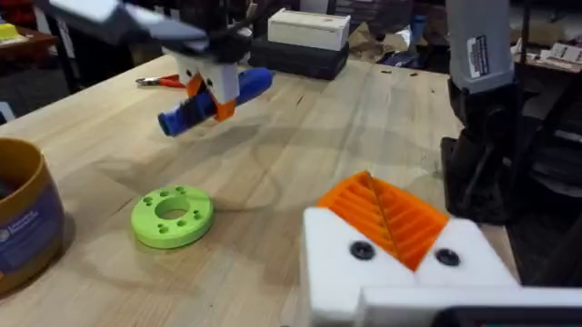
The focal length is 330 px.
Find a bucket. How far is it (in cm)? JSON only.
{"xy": [25, 222], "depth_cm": 28.3}
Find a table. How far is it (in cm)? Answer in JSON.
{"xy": [300, 136], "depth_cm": 56.8}
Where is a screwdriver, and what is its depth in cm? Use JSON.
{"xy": [211, 101], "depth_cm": 45.7}
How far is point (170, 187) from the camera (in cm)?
40.6
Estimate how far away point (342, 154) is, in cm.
52.6
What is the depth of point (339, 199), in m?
0.146
